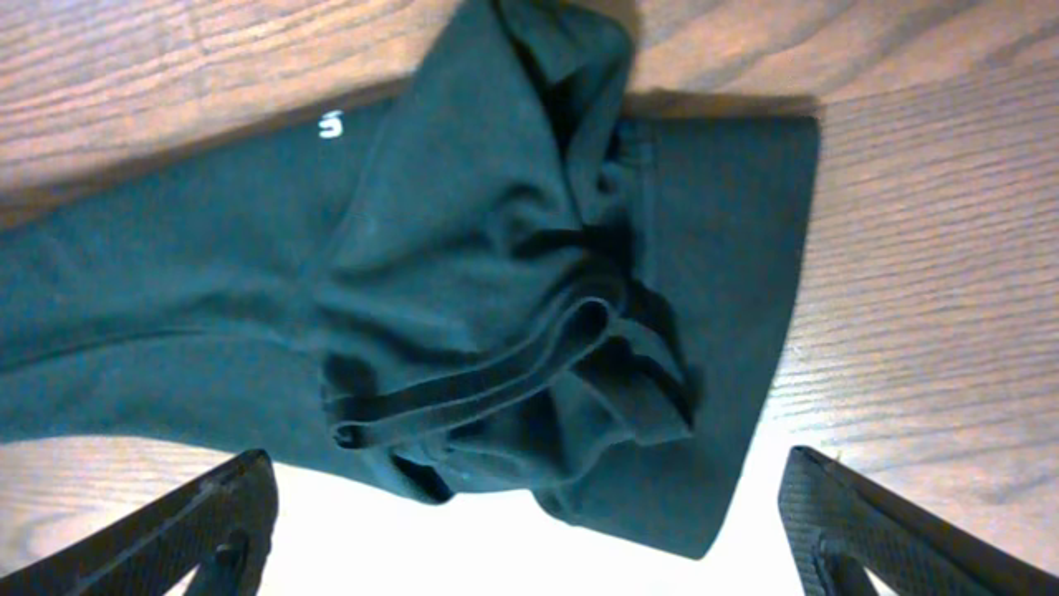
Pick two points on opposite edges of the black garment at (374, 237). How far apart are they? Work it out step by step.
True size ≈ 34.7 cm
Edge pixels: (107, 192), (791, 308)
Apparent size = sqrt((791 - 107)^2 + (308 - 192)^2) = 694 px
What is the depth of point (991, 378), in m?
0.215
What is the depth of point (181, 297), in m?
0.295
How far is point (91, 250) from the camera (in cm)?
29.6
